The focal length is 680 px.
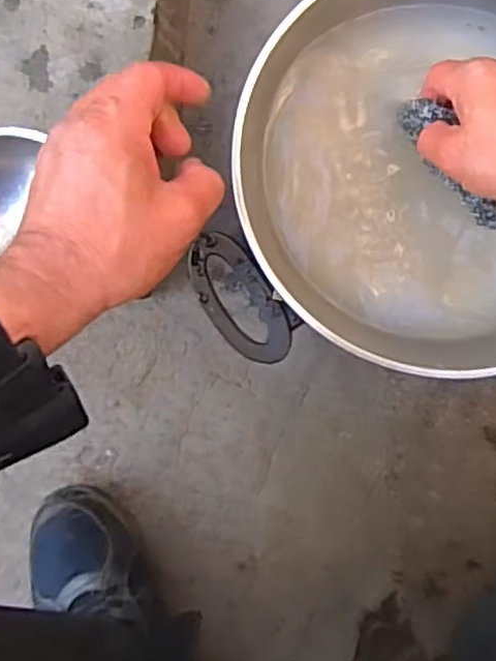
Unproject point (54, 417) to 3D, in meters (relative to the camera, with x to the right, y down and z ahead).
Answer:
(-0.095, 0.038, 0.371)

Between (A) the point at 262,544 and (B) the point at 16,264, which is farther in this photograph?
(A) the point at 262,544

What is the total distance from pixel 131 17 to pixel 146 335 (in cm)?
30.1

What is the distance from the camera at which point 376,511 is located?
0.69 metres

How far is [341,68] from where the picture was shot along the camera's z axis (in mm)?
515

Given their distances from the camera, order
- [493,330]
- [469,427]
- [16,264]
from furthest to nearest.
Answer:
[469,427], [493,330], [16,264]

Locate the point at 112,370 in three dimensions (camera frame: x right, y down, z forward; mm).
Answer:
(-128, 31, 698)

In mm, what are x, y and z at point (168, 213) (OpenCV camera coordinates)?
(-40, -61, 348)

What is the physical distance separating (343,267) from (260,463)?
0.738 ft

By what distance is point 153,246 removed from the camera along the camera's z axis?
1.137ft

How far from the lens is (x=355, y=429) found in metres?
0.68

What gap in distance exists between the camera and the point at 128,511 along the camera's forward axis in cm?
70.5

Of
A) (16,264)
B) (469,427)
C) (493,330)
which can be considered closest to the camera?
(16,264)

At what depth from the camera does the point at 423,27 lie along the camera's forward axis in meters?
0.50

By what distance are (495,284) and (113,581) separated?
40.8 cm

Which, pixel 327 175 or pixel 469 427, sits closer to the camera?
pixel 327 175

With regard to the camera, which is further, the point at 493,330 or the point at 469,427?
the point at 469,427

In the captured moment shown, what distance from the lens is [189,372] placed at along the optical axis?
0.69 m

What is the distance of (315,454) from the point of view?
0.69 meters

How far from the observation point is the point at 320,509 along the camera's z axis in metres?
0.70

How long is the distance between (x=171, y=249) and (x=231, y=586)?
442 mm

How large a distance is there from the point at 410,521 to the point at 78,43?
52.1 centimetres

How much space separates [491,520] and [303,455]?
0.18m
